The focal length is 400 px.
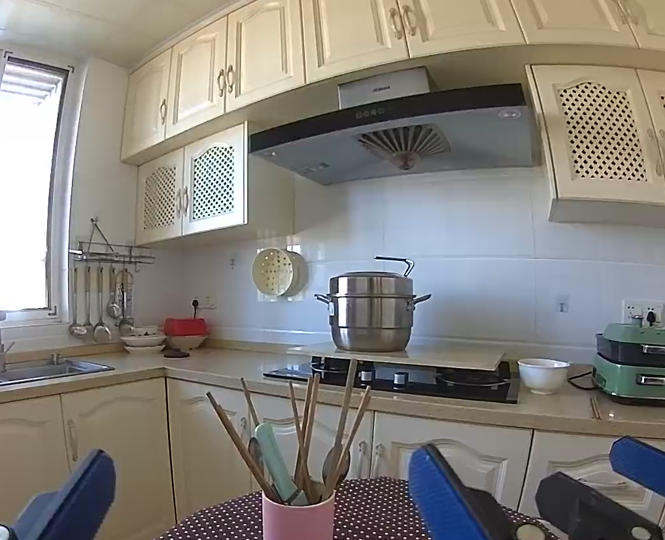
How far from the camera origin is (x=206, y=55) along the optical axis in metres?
1.575

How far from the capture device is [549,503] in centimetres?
10.6

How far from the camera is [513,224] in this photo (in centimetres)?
137.9

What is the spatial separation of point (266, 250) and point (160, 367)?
739mm

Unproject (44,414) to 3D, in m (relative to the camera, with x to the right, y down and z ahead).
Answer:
(-0.841, 0.401, 0.904)

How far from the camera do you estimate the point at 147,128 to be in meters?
1.742

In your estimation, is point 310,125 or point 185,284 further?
point 185,284

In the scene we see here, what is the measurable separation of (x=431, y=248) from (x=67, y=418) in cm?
140.8

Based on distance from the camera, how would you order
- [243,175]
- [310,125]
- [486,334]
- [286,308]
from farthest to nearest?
1. [286,308]
2. [243,175]
3. [486,334]
4. [310,125]

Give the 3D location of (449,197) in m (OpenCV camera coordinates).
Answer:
(0.456, -0.290, 1.505)

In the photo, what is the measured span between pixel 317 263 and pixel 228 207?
17.84 inches

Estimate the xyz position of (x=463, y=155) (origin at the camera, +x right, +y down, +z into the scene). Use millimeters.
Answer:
(477, -420, 1358)

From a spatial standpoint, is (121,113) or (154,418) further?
(121,113)

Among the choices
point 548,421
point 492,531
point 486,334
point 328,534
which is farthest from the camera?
point 486,334

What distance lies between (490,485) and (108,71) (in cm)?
243.0

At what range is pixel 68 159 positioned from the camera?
5.252 feet

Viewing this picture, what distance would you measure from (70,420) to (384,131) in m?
1.356

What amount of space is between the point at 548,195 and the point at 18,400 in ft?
5.673

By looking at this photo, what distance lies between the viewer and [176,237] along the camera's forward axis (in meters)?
1.786

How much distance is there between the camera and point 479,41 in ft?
3.372

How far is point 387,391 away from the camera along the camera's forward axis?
3.352 feet

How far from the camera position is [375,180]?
165.6 centimetres

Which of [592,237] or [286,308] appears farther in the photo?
[286,308]
